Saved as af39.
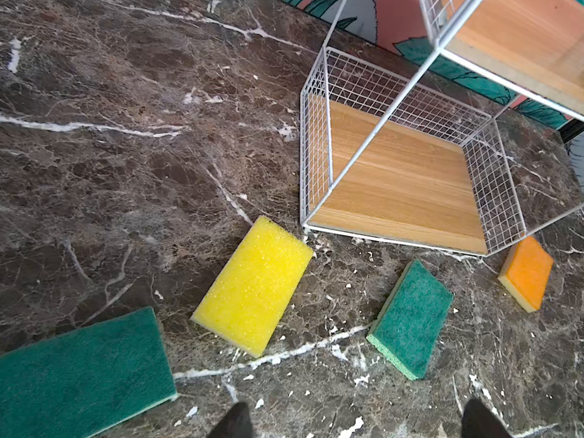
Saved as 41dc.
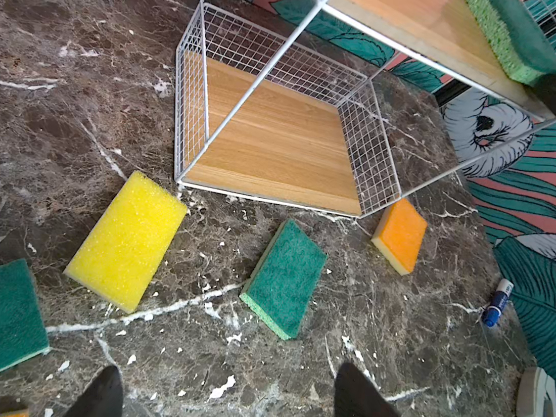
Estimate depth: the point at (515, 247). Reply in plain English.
Relative to the camera, the point at (515, 247) sits at a depth of 82.0 cm.
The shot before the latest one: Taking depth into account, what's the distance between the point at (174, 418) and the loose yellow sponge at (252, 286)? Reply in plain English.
A straight line from the point at (174, 418) to the loose yellow sponge at (252, 286) would be 11.4 cm long.
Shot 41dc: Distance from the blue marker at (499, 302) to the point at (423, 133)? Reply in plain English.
Measured in 3D, the distance from the point at (423, 133) to the blue marker at (499, 302) is 34.0 cm.
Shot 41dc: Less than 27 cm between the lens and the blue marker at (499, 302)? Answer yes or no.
No
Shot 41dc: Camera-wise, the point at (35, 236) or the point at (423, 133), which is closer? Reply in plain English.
Of the point at (35, 236) and the point at (423, 133), nearest the camera position is the point at (35, 236).
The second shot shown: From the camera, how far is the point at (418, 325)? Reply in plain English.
Seen from the camera, the point at (418, 325) lies at a depth of 54.9 cm.
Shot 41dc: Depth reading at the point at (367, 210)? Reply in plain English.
In camera coordinates, the point at (367, 210) has a depth of 58.2 cm.
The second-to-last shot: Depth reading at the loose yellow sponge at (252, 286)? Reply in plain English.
The loose yellow sponge at (252, 286) sits 33.1 cm from the camera.
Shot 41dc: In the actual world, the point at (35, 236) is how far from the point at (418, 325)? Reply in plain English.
The point at (35, 236) and the point at (418, 325) sit about 51.5 cm from each other.
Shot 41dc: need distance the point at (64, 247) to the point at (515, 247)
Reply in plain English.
Measured point to point, the point at (64, 247) and the point at (515, 247) are 87.2 cm apart.
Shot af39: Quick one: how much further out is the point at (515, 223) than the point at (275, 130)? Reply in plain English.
The point at (515, 223) is farther from the camera than the point at (275, 130) by 8.7 cm.
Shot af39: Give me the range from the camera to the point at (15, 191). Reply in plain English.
Relative to the camera, the point at (15, 191) sits at a depth of 32.9 cm.
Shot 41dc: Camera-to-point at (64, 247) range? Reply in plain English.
From the lens, the point at (64, 247) is about 28.8 cm away.
